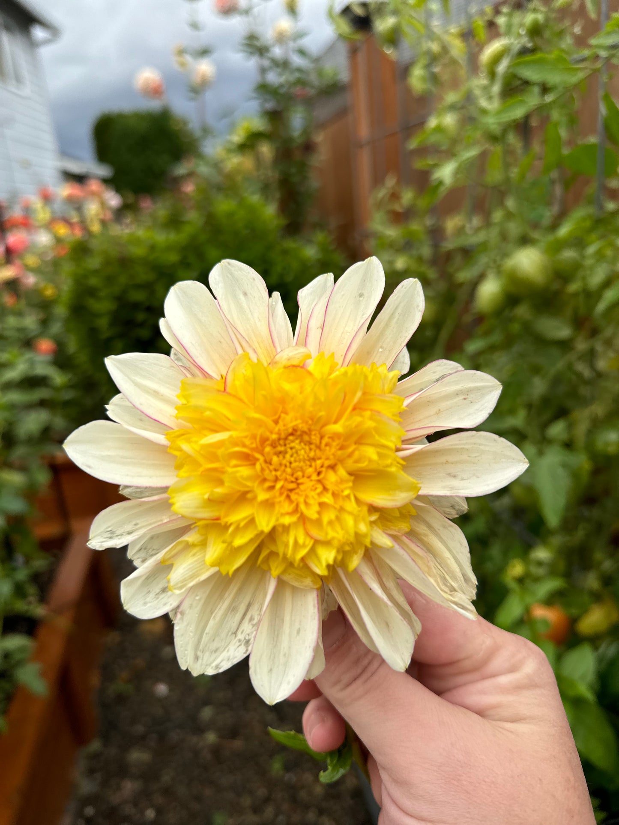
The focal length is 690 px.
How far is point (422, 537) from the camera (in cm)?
19.1
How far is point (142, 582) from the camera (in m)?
0.190
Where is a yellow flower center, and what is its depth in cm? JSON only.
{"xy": [291, 466], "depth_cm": 18.2}
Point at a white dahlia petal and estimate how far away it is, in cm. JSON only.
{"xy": [465, 464], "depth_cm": 18.6}
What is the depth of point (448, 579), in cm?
18.6
